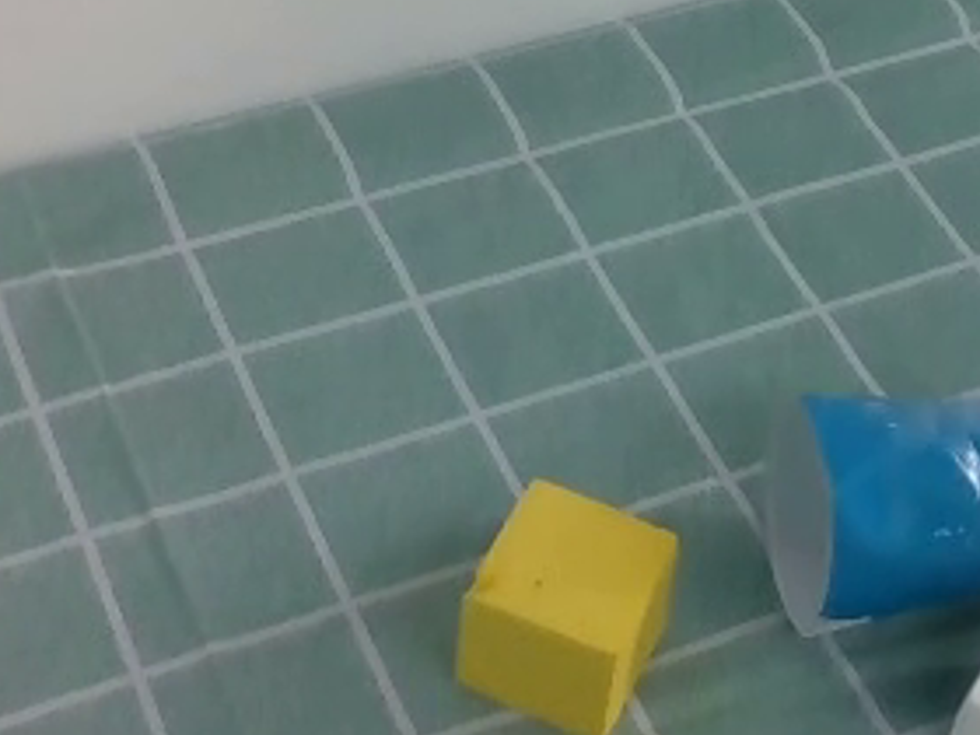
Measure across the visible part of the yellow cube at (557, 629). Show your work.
Actual span ≈ 4.8 cm
Opposite edges: (522, 709), (612, 507)
Span in pixels = √((612 - 522)² + (709 - 507)²) = 221 px
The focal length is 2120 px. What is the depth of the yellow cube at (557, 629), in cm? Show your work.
Distance from the camera = focal length · actual span / span in pixels = 2120 · 4.8 / 221 = 46.0 cm
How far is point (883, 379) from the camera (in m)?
0.545
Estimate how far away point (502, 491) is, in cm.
50.8
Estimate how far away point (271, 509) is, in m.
0.498
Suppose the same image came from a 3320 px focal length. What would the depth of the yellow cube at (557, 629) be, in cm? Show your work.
Distance from the camera = focal length · actual span / span in pixels = 3320 · 4.8 / 221 = 72.1 cm
